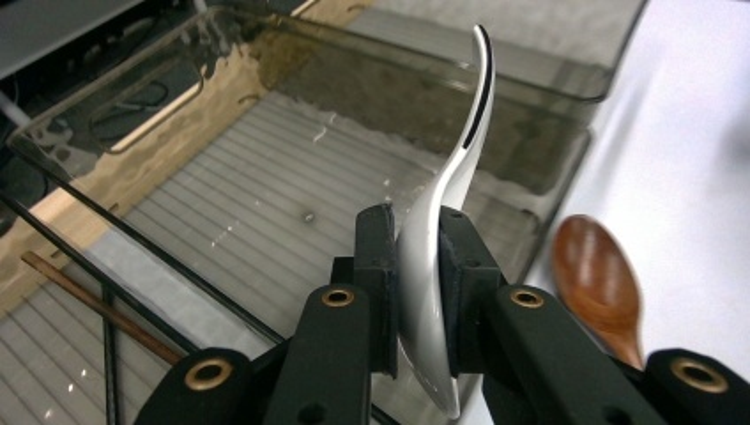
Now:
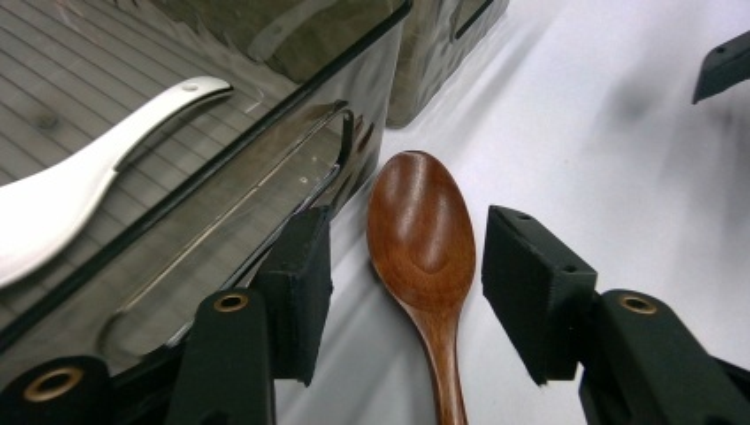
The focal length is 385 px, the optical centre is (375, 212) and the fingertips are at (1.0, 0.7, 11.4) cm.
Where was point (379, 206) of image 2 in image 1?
[563, 263]
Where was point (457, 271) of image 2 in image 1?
[628, 303]
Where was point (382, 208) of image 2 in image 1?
[566, 265]
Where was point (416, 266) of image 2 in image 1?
[597, 302]
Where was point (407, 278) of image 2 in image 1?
[592, 311]
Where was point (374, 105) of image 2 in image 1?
[563, 193]
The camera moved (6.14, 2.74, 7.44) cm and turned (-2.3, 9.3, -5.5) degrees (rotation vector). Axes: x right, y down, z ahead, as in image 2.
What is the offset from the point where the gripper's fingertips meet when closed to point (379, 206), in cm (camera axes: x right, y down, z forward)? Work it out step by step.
In image 1: (563, 263)
Lens distortion: small
Corrected for the turn = (563, 263) rotated by (2.3, -9.3, 5.5) degrees = (486, 258)
Shift in x = 486 − 379 = 107 px
Pixels from centre = 486 − 375 = 111 px
Depth = (focal length × move right − pixels from centre × move ahead) ÷ shift = (385 × 6.14 − 111 × 7.44) ÷ 107 = (2363.9 − 825.84) ÷ 107 = 1538.06 ÷ 107 = 14.4 cm
Right of the camera = (x − centre x) × depth ÷ focal length = (379 − 375) × 14.4 ÷ 385 = 0.1 cm
Down from the camera = (y − centre y) × depth ÷ focal length = (206 − 212) × 14.4 ÷ 385 = -0.2 cm
From the fingertips = (right, down, depth) − fingertips = (0.1, -0.2, 14.4) − (1.0, 0.7, 11.4) = (-0.9, -0.9, 3.0) cm
Would the fingertips close on that exact spot? no
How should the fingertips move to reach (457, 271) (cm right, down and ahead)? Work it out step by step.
In image 1: (628, 303)
Lens distortion: small
Corrected for the turn = (628, 303) rotated by (2.3, -9.3, 5.5) degrees = (537, 299)
Shift in x = 537 − 457 = 80 px
Pixels from centre = 537 − 375 = 162 px
Depth = (focal length × move right − pixels from centre × move ahead) ÷ shift = (385 × 6.14 − 162 × 7.44) ÷ 80 = (2363.9 − 1205.28) ÷ 80 = 1158.62 ÷ 80 = 14.5 cm
Right of the camera = (x − centre x) × depth ÷ focal length = (457 − 375) × 14.5 ÷ 385 = 3.1 cm
Down from the camera = (y − centre y) × depth ÷ focal length = (271 − 212) × 14.5 ÷ 385 = 2.2 cm
From the fingertips = (right, down, depth) − fingertips = (3.1, 2.2, 14.5) − (1.0, 0.7, 11.4) = (2.1, 1.5, 3.1) cm
Would the fingertips close on that exact spot? no
